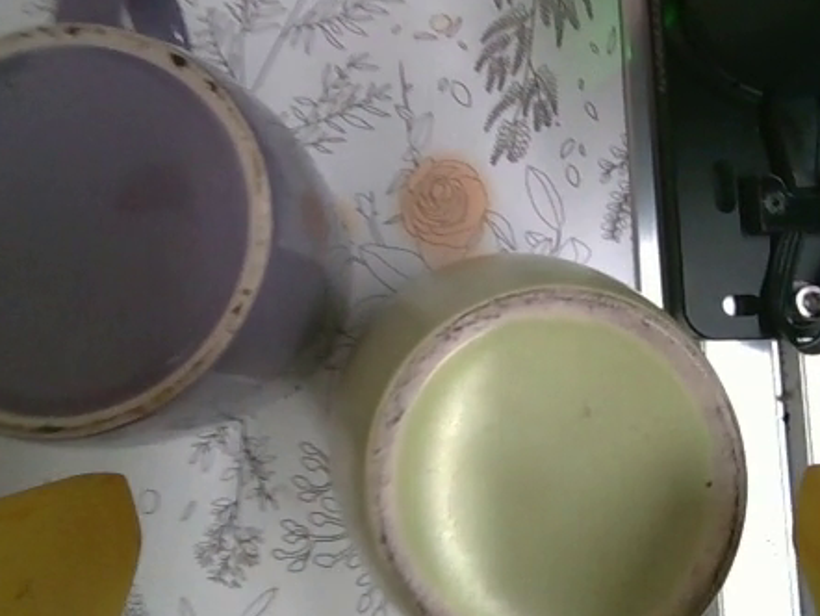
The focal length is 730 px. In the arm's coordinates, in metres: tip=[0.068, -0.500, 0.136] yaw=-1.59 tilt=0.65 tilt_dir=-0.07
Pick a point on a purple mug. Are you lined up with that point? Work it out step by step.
Purple mug: pixel (64, 238)
Going straight down, the gripper lands at: (459, 488)
Gap right in the picture ≈ -0.068 m
Gap up in the picture ≈ 0.041 m
Picture right, in the arm's axes = (cos(yaw), sin(yaw)) = (cos(-1.59), sin(-1.59)) = (-0.019, -1.000)
Picture up, in the arm's axes = (-sin(yaw), cos(yaw)) = (1.000, -0.019)
Move = gap right × picture right + gap up × picture up = -0.068 × (-0.019, -1.000) + 0.041 × (1.000, -0.019) = (0.042, 0.067) m
New position = tip + move = (0.068, -0.500) + (0.042, 0.067) = (0.110, -0.433) m
Length of the move = √(0.042² + 0.067²) = 0.079 m
Lined up (within 0.02 m)? 0.079 ≥ 0.02, so no
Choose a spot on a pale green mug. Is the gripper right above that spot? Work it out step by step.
Pale green mug: pixel (546, 488)
Going straight down, the gripper lands at: (459, 488)
Gap right in the picture ≈ 0.013 m
Gap up in the picture ≈ -0.001 m
Picture right, in the arm's axes = (cos(yaw), sin(yaw)) = (cos(-1.59), sin(-1.59)) = (-0.019, -1.000)
Picture up, in the arm's axes = (-sin(yaw), cos(yaw)) = (1.000, -0.019)
Move = gap right × picture right + gap up × picture up = 0.013 × (-0.019, -1.000) + (-0.001) × (1.000, -0.019) = (-0.001, -0.013) m
New position = tip + move = (0.068, -0.500) + (-0.001, -0.013) = (0.067, -0.513) m
Length of the move = √((-0.001)² + (-0.013)²) = 0.013 m
Lined up (within 0.02 m)? 0.013 < 0.02, so yes
